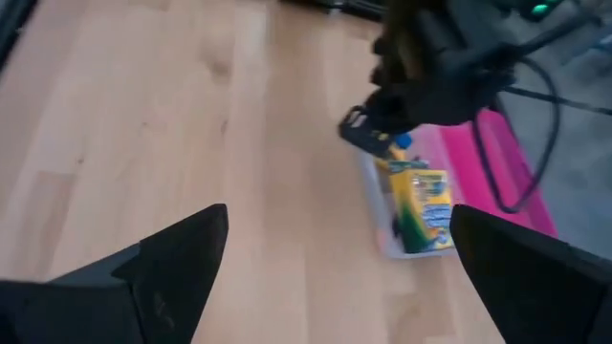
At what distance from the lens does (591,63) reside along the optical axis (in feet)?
9.000

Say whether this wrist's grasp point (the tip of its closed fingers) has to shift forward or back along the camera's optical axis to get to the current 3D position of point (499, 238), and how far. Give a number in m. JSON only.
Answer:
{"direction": "back", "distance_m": 0.026}

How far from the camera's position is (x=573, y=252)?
72 mm

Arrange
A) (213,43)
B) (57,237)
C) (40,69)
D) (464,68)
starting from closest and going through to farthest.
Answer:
(464,68) < (57,237) < (40,69) < (213,43)

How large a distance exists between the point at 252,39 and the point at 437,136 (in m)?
0.326

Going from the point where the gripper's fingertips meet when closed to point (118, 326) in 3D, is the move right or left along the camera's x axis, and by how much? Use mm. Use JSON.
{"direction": "left", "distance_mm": 47}

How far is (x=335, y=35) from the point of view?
540 mm

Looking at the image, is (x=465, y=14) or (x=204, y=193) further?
(x=204, y=193)

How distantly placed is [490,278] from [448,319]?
341 mm

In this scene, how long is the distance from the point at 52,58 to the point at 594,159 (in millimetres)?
2883

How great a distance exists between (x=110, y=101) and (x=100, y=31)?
0.112 m

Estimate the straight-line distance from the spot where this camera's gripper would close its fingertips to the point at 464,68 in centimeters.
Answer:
15.1

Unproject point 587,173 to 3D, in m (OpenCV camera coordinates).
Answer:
(1.853, 0.008, 2.008)

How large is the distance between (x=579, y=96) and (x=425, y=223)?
2.929 meters

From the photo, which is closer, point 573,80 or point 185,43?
point 185,43

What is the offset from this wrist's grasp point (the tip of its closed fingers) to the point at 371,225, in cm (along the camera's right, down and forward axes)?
(7.4, 5.0, 28.6)

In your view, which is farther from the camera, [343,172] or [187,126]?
[343,172]

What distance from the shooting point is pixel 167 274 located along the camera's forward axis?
75 mm

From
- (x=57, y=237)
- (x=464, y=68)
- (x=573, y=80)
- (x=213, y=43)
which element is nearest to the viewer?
(x=464, y=68)

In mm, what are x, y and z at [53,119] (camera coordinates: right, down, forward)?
(-267, -56, 325)

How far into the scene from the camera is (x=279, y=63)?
468 mm

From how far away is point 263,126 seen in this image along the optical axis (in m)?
0.408

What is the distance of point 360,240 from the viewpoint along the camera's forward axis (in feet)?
1.250

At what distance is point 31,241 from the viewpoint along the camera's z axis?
27.3 cm

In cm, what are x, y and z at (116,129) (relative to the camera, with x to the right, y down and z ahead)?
(-21.0, -4.8, 34.3)

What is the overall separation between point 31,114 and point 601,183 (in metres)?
2.804

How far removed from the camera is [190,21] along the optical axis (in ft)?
1.466
